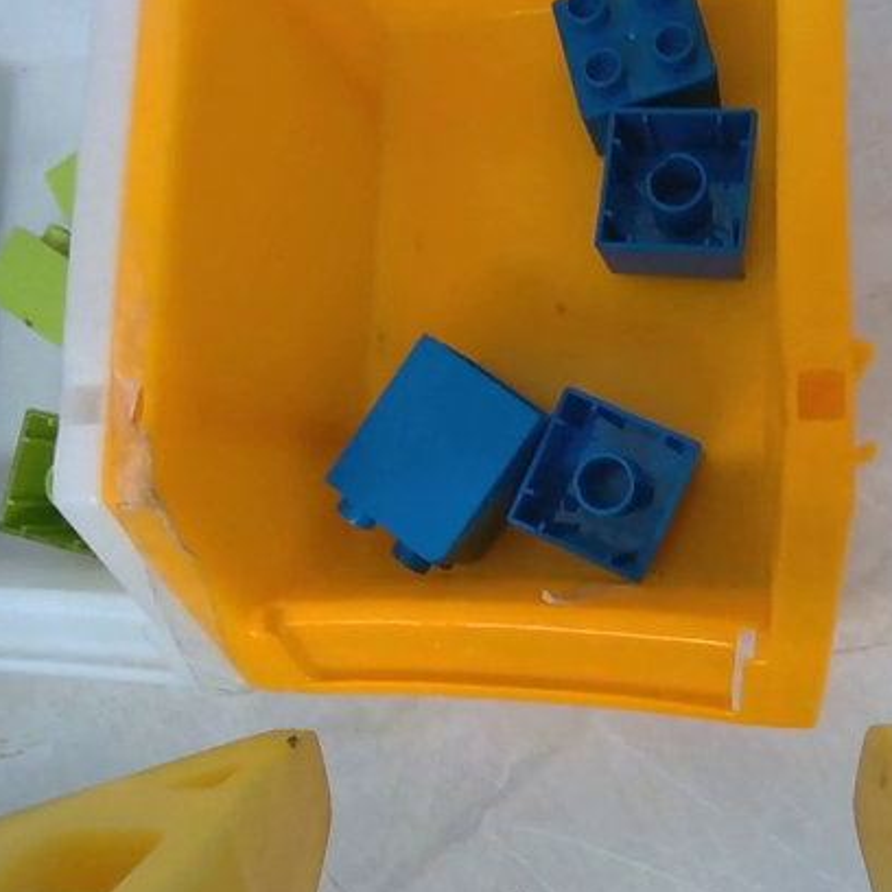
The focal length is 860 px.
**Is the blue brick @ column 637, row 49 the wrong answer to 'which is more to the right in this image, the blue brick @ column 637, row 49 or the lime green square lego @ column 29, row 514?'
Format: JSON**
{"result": "no"}

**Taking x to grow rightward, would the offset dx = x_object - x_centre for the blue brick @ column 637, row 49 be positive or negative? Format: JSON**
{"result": "positive"}

